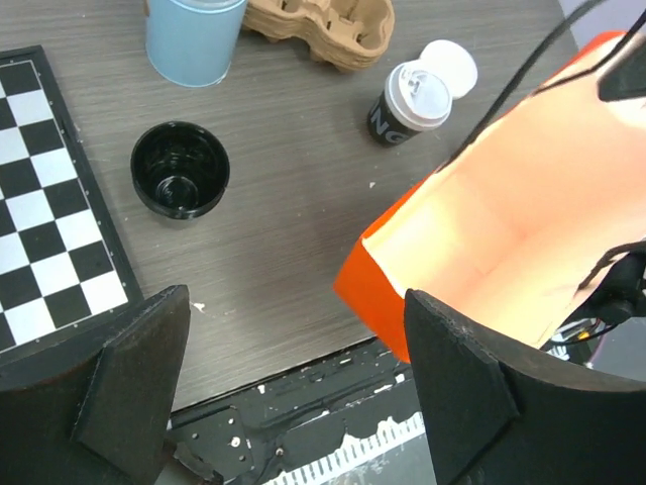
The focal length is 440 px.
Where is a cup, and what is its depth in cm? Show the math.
Location: (179, 157)
Opposite edges: (180, 121), (180, 219)
Size in the image = 219 - 121 = 98 px
Real size: about 9.4 cm
Distance = focal length * real size / size in the image = 440 * 9.4 / 98 = 42.2 cm
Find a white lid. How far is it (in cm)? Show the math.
Location: (449, 61)
Opposite edges: (432, 42), (472, 87)
Size in the image = sqrt((472 - 432)^2 + (87 - 42)^2) = 60 px
Real size: about 9.0 cm
Distance = focal length * real size / size in the image = 440 * 9.0 / 60 = 66.0 cm
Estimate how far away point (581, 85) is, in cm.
29.5
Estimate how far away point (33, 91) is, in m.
0.465
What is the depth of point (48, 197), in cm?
44.9
